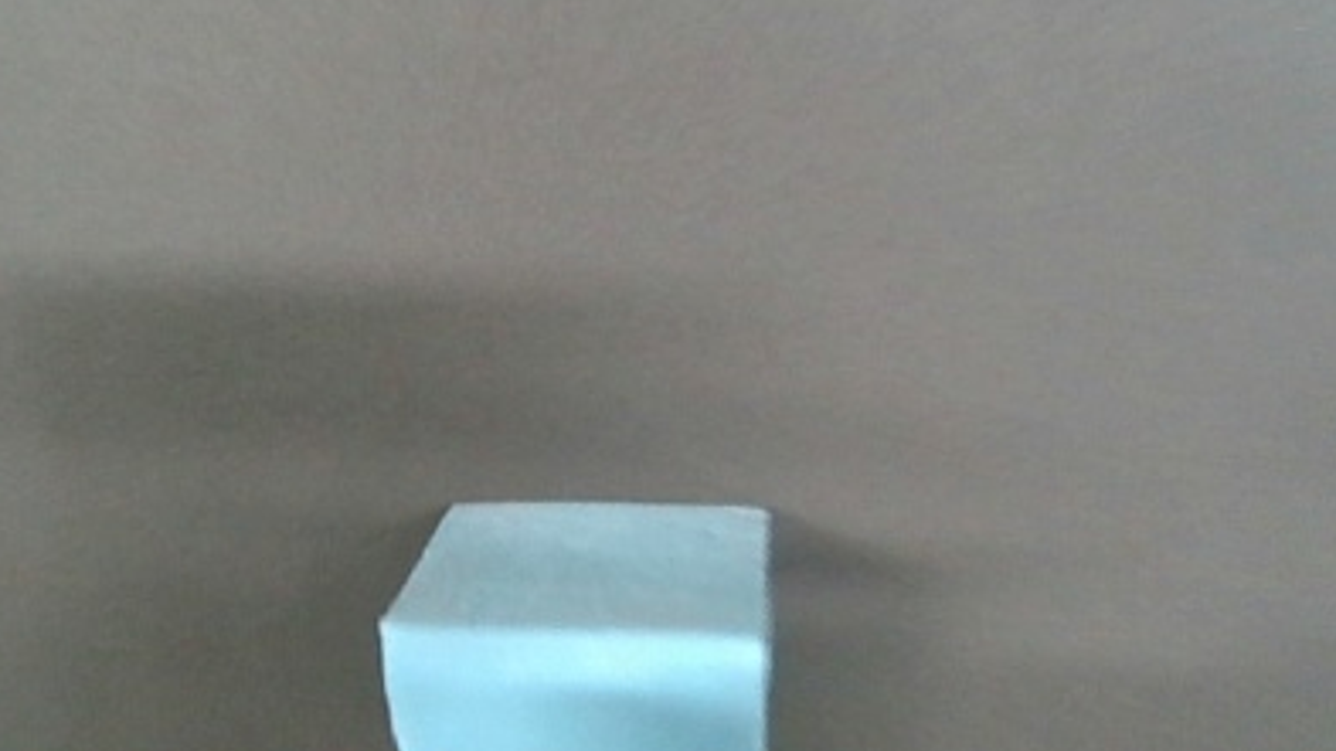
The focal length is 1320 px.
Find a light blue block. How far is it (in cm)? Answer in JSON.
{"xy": [572, 647], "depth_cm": 18.9}
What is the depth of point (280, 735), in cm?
27.5
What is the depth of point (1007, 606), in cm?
25.9
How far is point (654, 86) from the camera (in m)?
0.240
